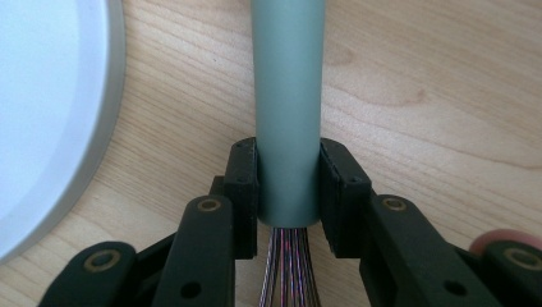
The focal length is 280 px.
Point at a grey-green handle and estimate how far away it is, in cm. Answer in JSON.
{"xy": [286, 19], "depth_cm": 7.5}
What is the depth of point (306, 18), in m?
0.076
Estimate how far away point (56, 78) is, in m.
0.105
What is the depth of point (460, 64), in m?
0.113
